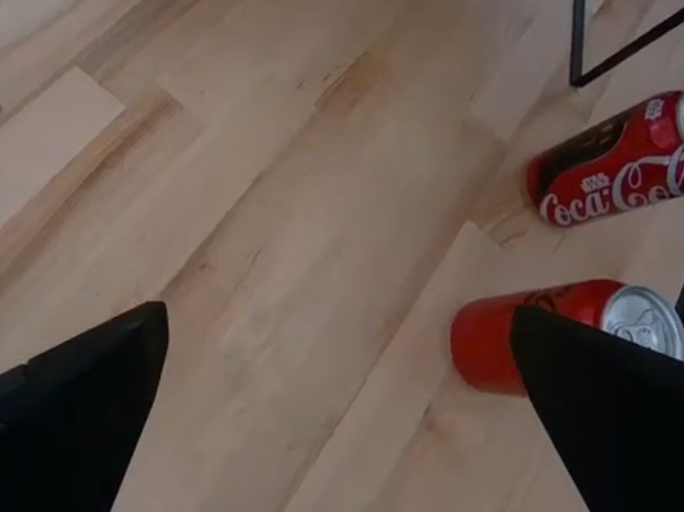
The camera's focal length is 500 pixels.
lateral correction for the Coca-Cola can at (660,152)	Right.
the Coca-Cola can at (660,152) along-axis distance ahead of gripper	194 millimetres.
